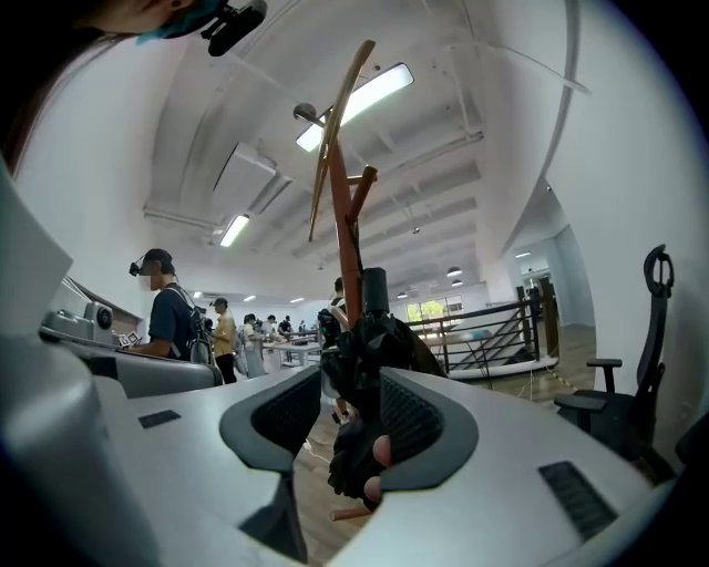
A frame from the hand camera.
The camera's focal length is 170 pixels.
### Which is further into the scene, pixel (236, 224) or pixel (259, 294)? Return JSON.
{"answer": "pixel (259, 294)"}

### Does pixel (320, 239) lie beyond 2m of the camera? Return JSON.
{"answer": true}

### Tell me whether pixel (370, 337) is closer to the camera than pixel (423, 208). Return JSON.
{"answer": true}

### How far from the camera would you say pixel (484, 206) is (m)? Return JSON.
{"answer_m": 3.10}

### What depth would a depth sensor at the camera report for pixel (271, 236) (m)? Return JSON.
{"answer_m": 3.82}

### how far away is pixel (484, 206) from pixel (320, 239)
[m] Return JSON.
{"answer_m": 4.10}

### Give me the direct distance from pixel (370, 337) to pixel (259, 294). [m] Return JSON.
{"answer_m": 4.76}

